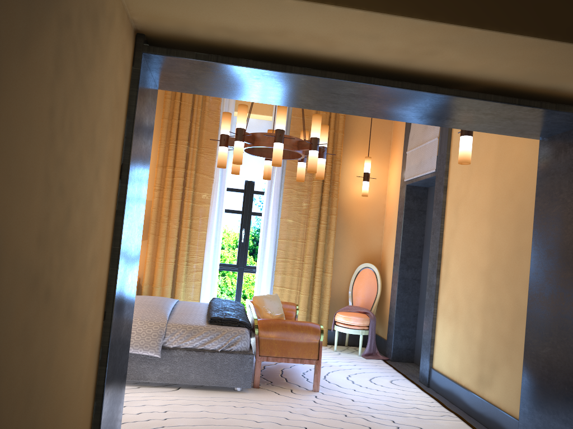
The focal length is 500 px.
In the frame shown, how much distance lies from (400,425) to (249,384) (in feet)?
4.10

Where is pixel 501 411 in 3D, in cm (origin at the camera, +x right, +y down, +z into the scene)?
(160, 139, 369)

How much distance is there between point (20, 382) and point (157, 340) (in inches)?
107

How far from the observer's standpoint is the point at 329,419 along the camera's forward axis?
12.1ft

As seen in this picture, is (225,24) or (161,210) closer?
(225,24)

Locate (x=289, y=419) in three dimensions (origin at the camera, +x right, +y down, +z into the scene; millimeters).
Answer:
(22, 1416, 3598)

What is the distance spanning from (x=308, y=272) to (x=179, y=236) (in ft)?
5.71

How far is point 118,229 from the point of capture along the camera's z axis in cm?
231

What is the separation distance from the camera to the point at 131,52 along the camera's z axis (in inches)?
90.9

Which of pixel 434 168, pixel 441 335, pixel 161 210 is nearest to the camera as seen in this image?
pixel 441 335

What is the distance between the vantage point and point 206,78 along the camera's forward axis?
8.68ft

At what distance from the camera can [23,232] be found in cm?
127

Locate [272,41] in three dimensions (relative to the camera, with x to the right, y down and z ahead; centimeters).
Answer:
(-7, -85, 230)

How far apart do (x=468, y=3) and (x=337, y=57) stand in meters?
0.65

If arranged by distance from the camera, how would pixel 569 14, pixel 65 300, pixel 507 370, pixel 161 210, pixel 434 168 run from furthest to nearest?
pixel 161 210
pixel 434 168
pixel 507 370
pixel 569 14
pixel 65 300

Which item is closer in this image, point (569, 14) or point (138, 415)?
point (569, 14)

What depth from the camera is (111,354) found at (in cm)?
236

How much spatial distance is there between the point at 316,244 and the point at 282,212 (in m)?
0.63

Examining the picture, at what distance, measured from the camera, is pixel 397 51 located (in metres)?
2.28

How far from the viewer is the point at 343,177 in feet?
22.4

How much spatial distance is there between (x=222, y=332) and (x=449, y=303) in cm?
217

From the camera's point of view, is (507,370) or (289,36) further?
(507,370)

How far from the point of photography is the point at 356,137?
22.6 feet
